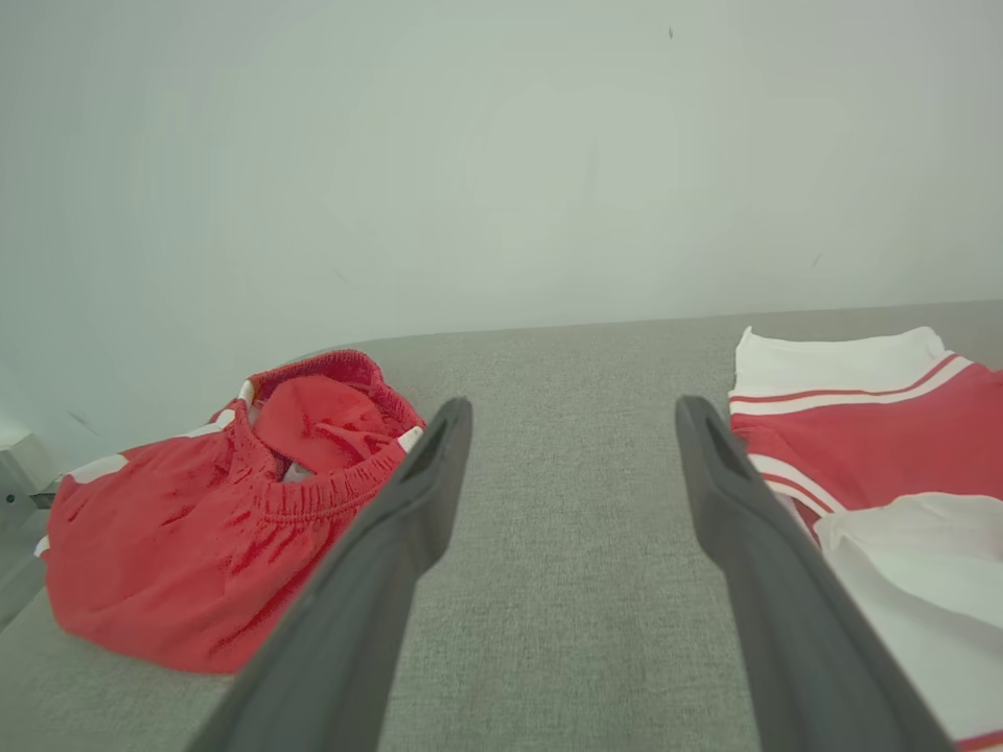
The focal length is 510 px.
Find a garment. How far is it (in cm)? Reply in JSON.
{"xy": [194, 539], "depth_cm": 24.7}
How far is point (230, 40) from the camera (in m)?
0.503
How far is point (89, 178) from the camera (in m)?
0.567
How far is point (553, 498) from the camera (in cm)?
27.2
